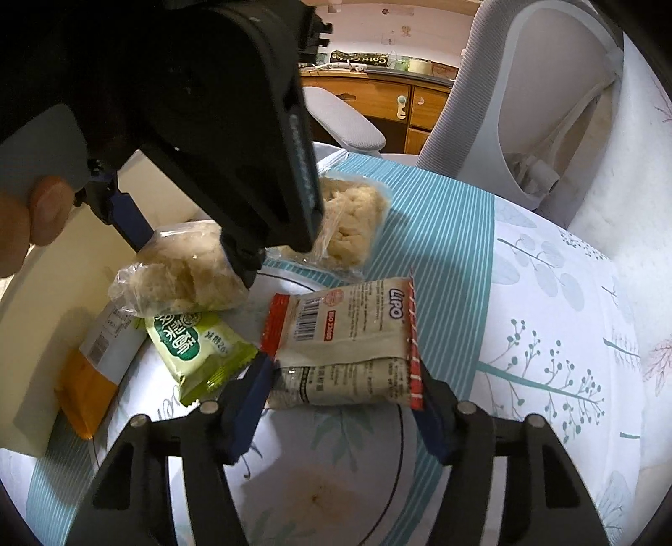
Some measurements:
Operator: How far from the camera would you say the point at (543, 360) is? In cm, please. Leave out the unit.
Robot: 12.2
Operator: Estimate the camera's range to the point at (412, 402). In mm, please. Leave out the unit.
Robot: 86
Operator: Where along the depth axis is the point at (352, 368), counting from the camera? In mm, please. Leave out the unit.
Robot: 101
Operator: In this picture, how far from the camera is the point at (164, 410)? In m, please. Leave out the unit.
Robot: 0.105
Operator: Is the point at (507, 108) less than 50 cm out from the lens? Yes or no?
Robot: Yes.
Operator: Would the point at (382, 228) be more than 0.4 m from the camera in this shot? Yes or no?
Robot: No.
